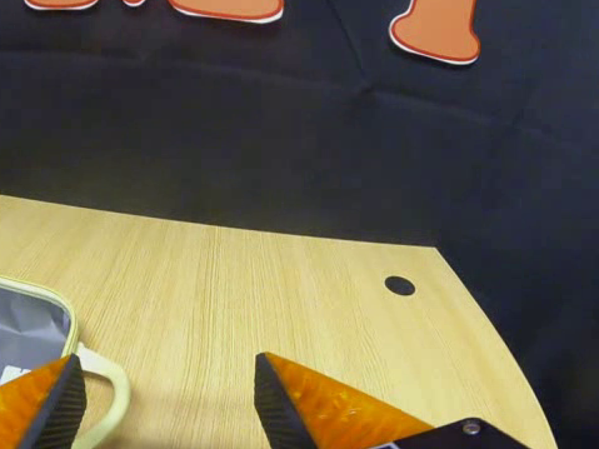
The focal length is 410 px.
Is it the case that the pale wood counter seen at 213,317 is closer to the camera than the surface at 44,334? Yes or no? no
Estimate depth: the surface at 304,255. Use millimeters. 683 mm
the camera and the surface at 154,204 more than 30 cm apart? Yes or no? yes
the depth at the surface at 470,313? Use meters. 0.637 m
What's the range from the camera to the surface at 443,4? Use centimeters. 48.3 cm
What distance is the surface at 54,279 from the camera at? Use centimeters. 47.3 cm
